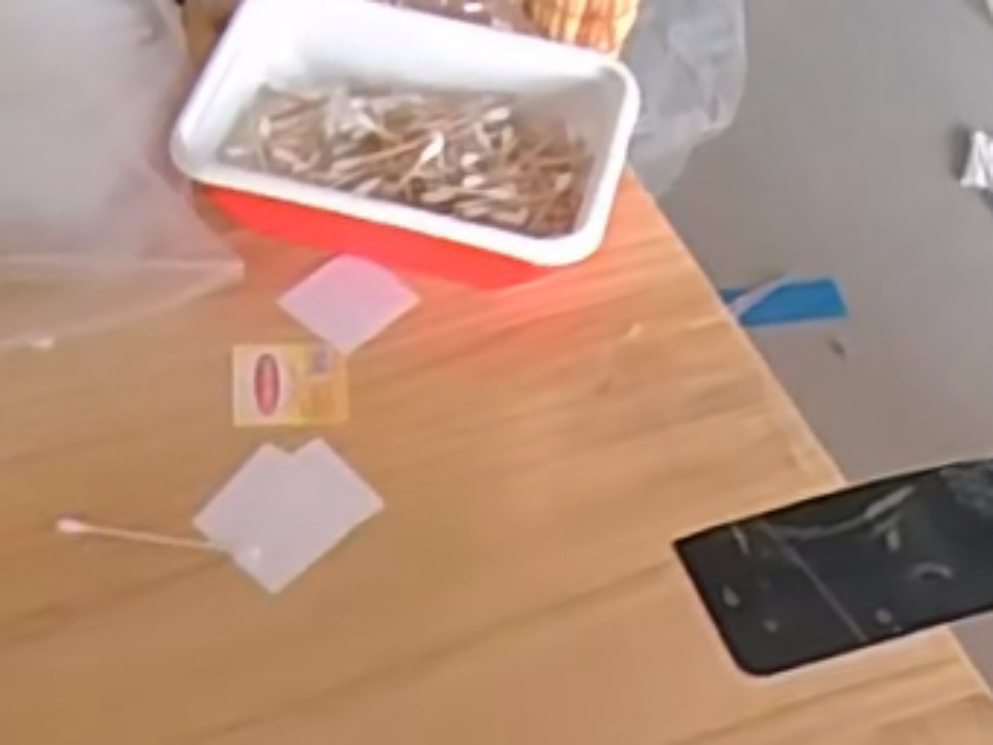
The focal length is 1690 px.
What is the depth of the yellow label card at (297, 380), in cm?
62.6
